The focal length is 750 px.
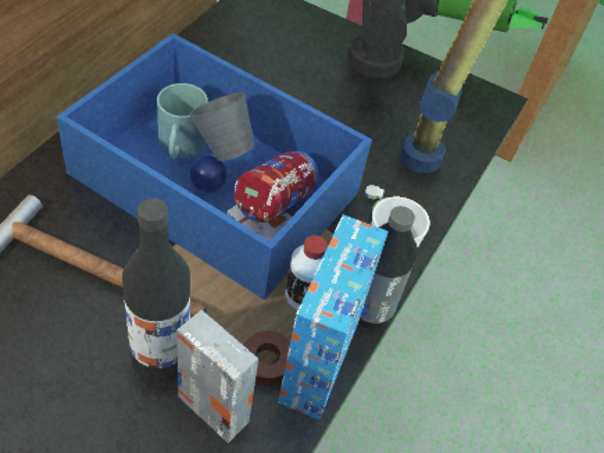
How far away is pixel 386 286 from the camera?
3.179 feet

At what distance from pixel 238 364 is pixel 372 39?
2.421 ft

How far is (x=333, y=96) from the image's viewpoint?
4.419ft

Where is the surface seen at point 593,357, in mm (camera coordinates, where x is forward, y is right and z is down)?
(1960, 750, 338)

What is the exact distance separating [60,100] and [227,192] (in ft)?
1.28

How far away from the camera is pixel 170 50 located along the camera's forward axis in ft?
4.00

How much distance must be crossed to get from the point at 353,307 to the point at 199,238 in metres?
0.32

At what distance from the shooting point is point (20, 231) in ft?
3.45

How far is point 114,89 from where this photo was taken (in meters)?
1.14

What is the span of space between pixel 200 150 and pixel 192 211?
22.0cm

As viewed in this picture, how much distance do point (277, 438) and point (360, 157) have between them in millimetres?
421

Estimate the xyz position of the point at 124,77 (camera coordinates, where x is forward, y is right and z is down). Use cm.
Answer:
(114.6, -27.4, -23.0)

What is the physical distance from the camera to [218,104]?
115.2 cm

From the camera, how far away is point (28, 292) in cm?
102.0

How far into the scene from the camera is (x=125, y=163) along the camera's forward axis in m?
1.04

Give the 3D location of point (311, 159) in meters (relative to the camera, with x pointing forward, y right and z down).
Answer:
(1.151, 0.015, -0.103)

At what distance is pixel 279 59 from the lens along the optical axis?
1396 millimetres
